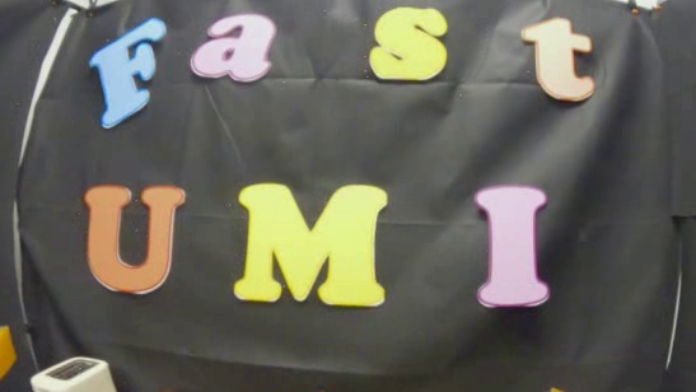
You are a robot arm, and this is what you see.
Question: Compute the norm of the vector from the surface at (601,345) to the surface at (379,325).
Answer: 0.526 m.

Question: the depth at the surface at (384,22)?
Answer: 0.997 m.

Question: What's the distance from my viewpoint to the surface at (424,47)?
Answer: 0.970 m.

